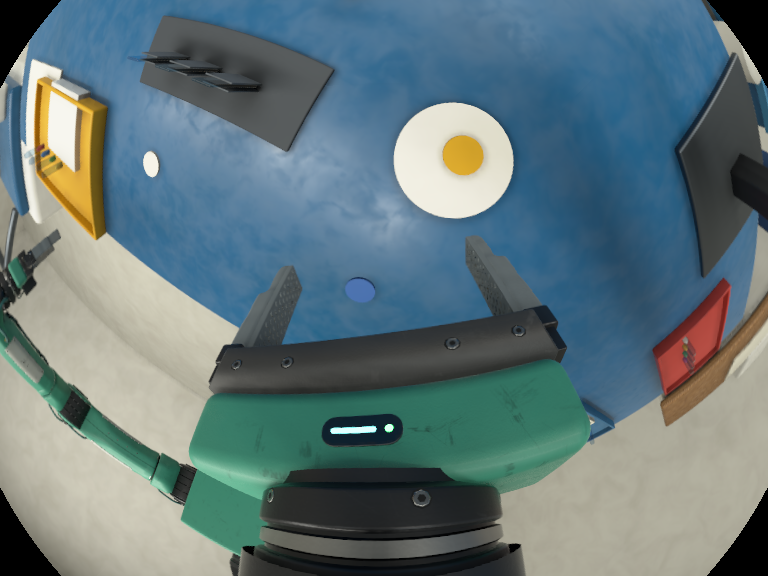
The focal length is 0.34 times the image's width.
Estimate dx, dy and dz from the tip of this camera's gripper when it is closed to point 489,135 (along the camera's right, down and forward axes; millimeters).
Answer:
(103, -129, 40)

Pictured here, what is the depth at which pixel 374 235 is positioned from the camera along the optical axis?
0.294 meters

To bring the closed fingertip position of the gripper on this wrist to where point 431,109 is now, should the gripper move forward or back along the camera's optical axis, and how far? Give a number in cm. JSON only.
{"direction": "forward", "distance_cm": 3.3}

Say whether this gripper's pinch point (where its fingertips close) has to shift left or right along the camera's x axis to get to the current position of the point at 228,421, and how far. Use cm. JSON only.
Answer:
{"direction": "left", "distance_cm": 4.1}

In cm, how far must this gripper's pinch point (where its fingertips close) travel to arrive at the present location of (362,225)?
13.7

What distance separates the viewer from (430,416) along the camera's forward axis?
5.4 centimetres

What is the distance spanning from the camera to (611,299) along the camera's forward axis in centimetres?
30.9

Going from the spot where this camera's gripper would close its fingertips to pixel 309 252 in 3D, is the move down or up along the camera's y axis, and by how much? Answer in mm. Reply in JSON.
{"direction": "up", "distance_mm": 29}

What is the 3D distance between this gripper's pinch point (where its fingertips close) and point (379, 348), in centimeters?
9.5

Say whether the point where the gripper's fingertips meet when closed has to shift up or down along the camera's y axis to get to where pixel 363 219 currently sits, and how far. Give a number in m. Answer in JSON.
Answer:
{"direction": "up", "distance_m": 0.061}

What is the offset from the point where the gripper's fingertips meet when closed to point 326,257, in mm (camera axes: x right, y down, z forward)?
(-69, -22, 155)

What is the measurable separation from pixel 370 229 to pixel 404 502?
277 millimetres

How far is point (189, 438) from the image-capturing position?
257.2 centimetres

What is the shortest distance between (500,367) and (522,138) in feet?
0.811

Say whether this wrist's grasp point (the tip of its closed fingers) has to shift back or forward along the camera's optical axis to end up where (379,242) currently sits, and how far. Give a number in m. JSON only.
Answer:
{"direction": "forward", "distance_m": 0.135}

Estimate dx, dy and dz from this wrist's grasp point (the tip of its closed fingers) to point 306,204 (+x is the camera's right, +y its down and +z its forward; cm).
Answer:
(-8.5, -7.9, 11.3)

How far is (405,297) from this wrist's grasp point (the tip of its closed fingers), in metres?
0.187

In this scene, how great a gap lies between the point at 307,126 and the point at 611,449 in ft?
12.672

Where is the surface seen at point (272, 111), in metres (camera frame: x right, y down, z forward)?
(-0.113, -0.179, 0.206)

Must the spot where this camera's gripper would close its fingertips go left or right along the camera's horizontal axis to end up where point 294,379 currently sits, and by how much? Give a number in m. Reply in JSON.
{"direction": "left", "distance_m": 0.023}
